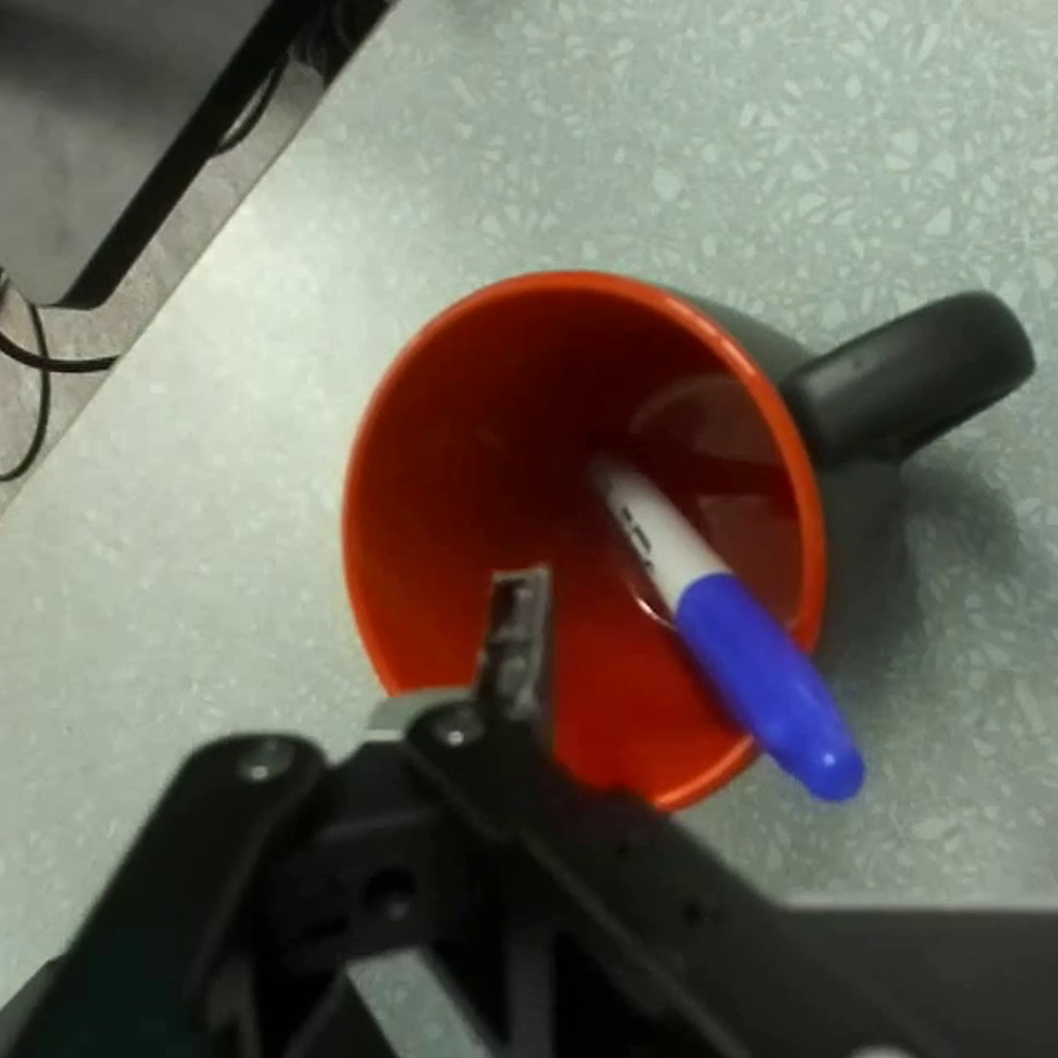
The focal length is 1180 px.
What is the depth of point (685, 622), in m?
0.177
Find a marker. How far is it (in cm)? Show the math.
Pixel: (723, 635)
Edges: (692, 656), (757, 601)
Size in pixels = sqrt((757 - 692)^2 + (656 - 601)^2) = 85 px
Physical size: about 1.2 cm
Distance from the camera = focal length * physical size / size in pixels = 1180 * 1.2 / 85 = 16.7 cm
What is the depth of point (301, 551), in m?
0.327
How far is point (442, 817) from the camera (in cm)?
11.3
